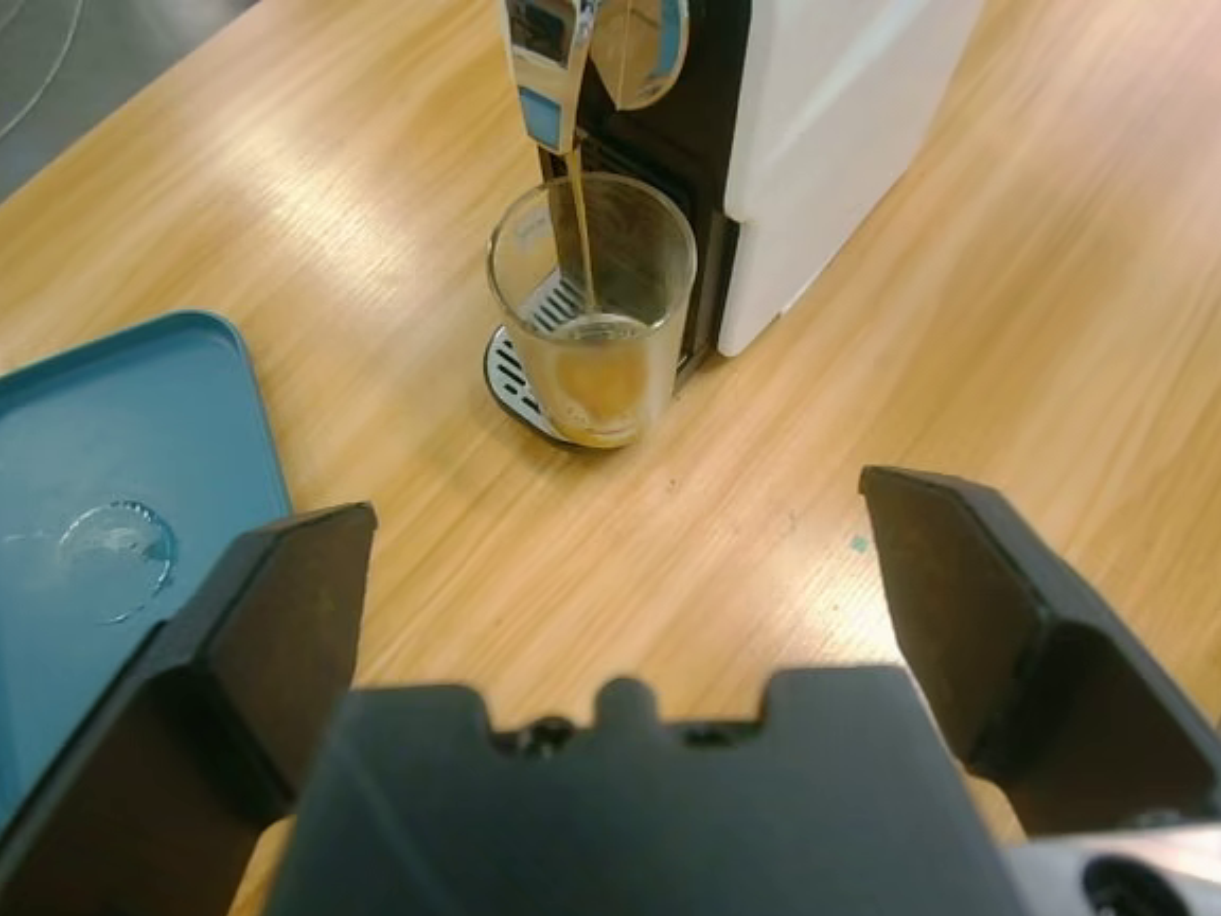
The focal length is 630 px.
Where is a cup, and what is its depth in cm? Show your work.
Pixel: (613, 253)
Edges: (559, 434), (608, 175)
Span in the image = √((608 - 559)² + (434 - 175)²) = 264 px
Real span ≈ 10.1 cm
Depth = focal length · real span / span in the image = 630 · 10.1 / 264 = 24.1 cm
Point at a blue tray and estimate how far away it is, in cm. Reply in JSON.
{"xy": [96, 476], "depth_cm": 31.5}
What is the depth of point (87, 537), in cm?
30.6
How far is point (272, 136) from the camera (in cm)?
37.8
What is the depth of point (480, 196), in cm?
36.2
